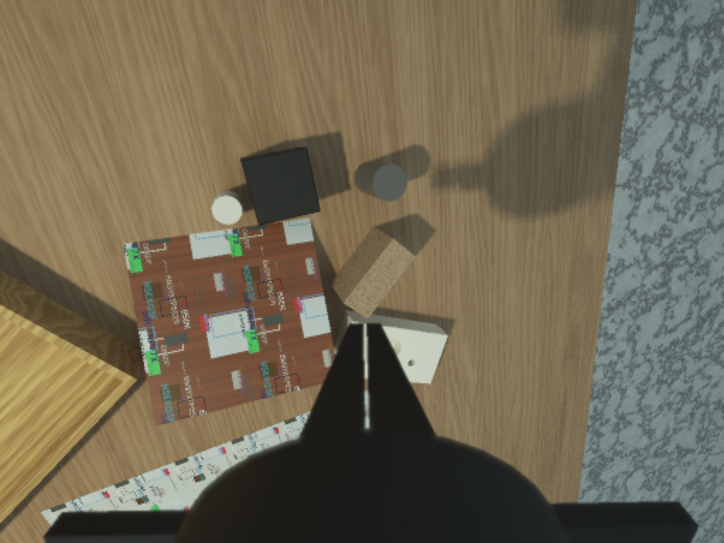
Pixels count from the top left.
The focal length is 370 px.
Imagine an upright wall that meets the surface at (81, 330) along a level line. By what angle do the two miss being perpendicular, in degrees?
90
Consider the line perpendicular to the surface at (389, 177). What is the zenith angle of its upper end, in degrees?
0
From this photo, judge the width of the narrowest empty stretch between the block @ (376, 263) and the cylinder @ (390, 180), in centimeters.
2.9
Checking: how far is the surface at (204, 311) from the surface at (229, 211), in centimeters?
8.2
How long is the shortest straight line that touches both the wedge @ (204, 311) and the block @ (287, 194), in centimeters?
0.8
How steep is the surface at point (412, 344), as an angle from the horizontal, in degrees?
0
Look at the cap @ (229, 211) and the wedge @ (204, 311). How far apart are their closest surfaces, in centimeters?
0.9
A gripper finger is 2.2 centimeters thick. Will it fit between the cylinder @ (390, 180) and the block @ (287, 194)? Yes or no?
Yes.
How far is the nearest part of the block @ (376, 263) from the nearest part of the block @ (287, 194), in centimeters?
5.6
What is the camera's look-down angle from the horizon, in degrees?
65
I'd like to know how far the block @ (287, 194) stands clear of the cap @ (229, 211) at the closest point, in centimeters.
0.8
